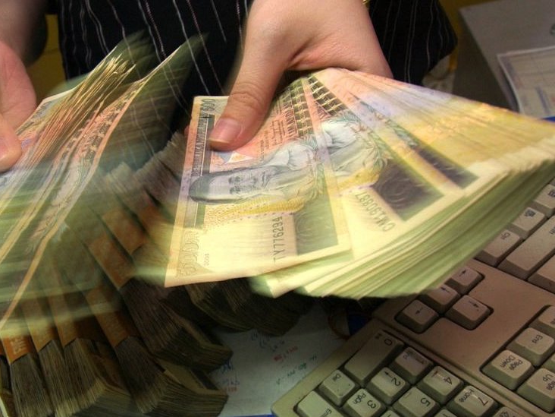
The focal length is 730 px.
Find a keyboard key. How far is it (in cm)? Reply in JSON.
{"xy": [372, 357], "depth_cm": 42.2}
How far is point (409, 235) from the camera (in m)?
0.33
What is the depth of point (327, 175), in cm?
40.7
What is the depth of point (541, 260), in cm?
42.7
